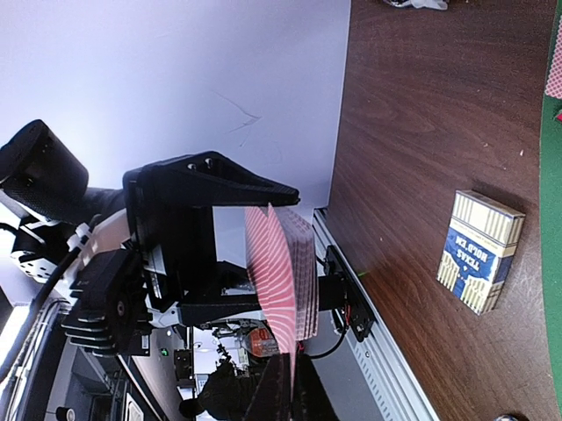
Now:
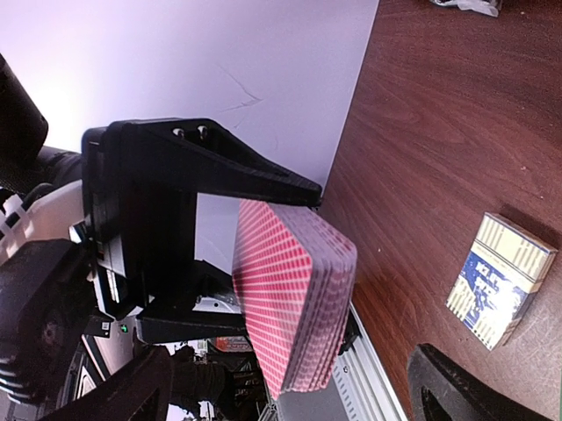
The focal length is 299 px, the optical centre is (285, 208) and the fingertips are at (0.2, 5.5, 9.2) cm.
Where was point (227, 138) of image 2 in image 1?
[228, 164]
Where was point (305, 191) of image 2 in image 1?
[285, 195]
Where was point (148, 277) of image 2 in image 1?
[182, 277]
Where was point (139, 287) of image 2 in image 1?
[176, 284]
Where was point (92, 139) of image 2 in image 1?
[131, 179]
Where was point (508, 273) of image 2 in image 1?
[482, 241]
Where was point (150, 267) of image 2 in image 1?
[183, 268]
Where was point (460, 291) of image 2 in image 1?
[446, 265]
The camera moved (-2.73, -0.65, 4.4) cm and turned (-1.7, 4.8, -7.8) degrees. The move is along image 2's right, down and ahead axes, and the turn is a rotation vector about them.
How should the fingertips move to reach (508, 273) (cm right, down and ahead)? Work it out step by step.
Match in image 1: (482, 241)
Lens distortion: too large to triangulate
Depth ≈ 17.2 cm
Right of the camera ≈ 16.3 cm
Down from the camera ≈ 4.8 cm
From the fingertips = (right, down, depth) - fingertips = (16.3, 4.8, 17.2) - (0.2, 5.5, 9.2) = (16.1, -0.7, 8.0) cm
Is that point where the fingertips would close? no
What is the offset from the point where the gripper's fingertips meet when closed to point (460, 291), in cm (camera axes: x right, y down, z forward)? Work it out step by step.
Match in image 1: (446, 265)
Lens distortion: too large to triangulate
Depth ≈ 21.6 cm
Right of the camera ≈ 14.8 cm
Down from the camera ≈ 7.1 cm
From the fingertips = (right, down, depth) - fingertips = (14.8, 7.1, 21.6) - (0.2, 5.5, 9.2) = (14.6, 1.6, 12.4) cm
Is that point where the fingertips would close? no
